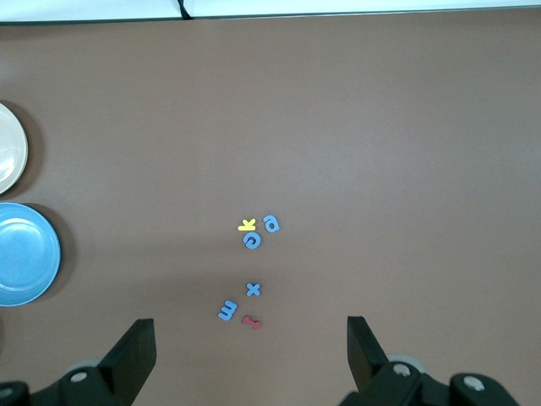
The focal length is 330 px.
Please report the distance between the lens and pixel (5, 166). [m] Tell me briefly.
I'd estimate 0.635 m.
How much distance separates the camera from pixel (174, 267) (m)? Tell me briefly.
Close to 0.638 m.
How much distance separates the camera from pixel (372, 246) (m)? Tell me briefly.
The depth is 0.631 m.
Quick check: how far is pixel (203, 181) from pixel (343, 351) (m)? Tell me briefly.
About 0.429 m.
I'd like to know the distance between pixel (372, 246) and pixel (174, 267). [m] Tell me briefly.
Approximately 0.386 m.
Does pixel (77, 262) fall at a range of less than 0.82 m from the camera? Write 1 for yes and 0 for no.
1
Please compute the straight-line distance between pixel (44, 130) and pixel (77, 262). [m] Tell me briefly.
It comes to 0.268 m.
